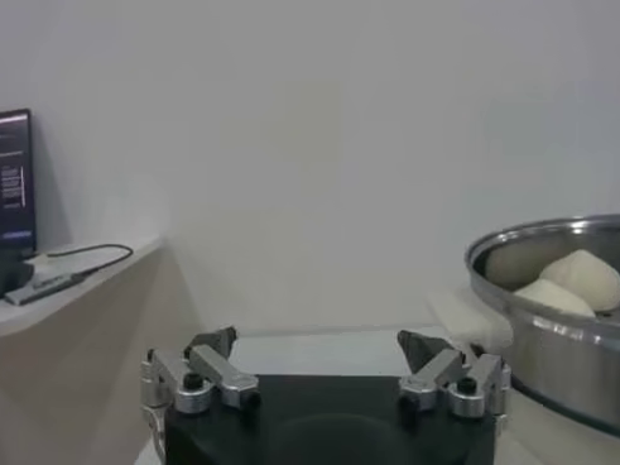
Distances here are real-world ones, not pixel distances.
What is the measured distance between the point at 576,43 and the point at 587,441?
0.580 metres

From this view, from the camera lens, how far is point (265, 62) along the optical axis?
66.3 cm

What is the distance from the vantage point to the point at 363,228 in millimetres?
695

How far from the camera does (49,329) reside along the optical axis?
79.7cm

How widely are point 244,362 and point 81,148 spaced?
1.530 feet

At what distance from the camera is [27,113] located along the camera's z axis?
715 millimetres

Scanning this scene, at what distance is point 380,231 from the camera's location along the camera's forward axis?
2.275 feet

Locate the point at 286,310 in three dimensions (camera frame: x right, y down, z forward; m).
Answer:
(-0.043, 0.138, 0.737)

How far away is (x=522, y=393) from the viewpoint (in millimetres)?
295

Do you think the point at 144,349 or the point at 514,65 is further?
the point at 144,349

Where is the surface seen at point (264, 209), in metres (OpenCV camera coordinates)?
(-0.078, -0.039, 0.706)

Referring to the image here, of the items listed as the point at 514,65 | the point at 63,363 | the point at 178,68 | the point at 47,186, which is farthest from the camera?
the point at 63,363

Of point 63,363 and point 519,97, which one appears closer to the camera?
point 519,97

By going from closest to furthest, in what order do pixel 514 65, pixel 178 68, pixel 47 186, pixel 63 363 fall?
pixel 514 65 → pixel 178 68 → pixel 47 186 → pixel 63 363

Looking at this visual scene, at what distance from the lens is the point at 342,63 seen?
25.63 inches

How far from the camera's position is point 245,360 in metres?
0.672

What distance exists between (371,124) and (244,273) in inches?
13.05

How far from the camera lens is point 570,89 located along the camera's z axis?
2.050 feet

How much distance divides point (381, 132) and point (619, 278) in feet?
1.235

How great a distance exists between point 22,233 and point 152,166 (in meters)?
0.256

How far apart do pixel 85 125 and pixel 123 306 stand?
33.2 centimetres

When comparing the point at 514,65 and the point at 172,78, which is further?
the point at 172,78

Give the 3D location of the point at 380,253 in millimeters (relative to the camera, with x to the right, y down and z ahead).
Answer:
(118, 35, 700)
